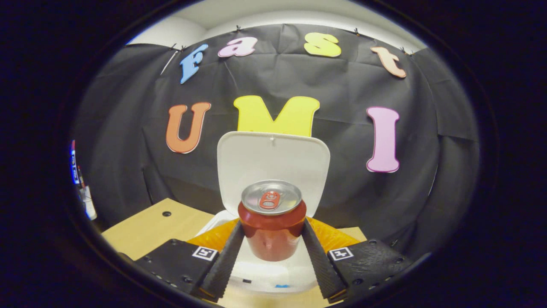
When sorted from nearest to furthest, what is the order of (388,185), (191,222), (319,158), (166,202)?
(319,158) < (388,185) < (191,222) < (166,202)

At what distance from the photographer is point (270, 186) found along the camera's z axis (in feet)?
0.429

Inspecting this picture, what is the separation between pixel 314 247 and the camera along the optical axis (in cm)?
8.3

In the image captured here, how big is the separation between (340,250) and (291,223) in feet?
0.166

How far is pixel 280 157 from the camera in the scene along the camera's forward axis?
0.711ft

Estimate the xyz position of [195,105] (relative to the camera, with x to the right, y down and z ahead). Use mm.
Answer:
(-410, -314, 564)

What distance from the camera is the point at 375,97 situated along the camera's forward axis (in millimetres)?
406

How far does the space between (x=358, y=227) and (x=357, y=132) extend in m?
0.549

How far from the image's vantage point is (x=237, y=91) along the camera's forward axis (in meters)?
0.526

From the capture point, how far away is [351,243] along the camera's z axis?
0.246ft

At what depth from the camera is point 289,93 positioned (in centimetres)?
49.0

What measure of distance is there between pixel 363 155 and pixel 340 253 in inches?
19.69

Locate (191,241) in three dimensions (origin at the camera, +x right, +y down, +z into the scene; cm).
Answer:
(-7.0, 7.7, 7.6)

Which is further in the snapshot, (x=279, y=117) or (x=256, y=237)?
(x=279, y=117)

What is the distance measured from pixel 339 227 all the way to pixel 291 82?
79.0cm

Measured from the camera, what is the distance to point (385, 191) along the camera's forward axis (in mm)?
449

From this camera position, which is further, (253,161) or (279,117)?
(279,117)

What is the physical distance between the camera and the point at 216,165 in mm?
574

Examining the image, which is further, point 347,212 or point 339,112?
point 347,212

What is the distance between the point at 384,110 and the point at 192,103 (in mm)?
914

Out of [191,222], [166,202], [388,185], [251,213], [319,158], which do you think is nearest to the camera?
[251,213]

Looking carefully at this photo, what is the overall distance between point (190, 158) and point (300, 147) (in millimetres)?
599

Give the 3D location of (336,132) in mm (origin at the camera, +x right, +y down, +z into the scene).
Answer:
(234, -112, 474)
